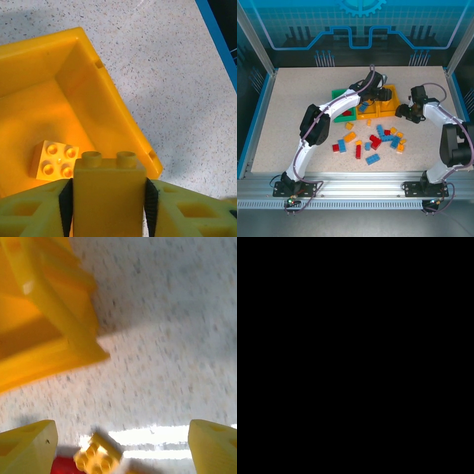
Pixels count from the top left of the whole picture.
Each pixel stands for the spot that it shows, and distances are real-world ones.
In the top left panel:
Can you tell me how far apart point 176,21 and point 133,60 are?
0.519ft

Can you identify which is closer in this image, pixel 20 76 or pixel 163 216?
pixel 163 216

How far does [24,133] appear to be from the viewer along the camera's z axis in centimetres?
18.3

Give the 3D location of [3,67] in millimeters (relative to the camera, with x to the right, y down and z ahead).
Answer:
(-81, -35, 129)

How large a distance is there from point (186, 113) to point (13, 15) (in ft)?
0.917

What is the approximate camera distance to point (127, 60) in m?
0.280

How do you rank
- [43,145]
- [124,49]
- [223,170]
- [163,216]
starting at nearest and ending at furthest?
[163,216], [43,145], [124,49], [223,170]

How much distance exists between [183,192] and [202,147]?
27.7cm

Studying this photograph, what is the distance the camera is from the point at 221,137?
0.361m

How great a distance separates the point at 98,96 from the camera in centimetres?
16.8

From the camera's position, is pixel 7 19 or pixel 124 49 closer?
pixel 7 19

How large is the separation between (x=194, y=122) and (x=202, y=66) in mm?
127

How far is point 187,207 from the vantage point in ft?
0.236

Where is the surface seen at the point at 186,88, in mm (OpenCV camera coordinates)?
(116, -51, 338)

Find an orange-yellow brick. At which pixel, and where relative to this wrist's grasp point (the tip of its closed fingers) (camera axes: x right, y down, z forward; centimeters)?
(108, 188), offset (0.0, -0.3, -0.8)

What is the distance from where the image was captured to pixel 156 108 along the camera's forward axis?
0.289 meters

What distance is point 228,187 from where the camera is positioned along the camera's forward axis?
0.338 m

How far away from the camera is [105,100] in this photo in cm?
16.4
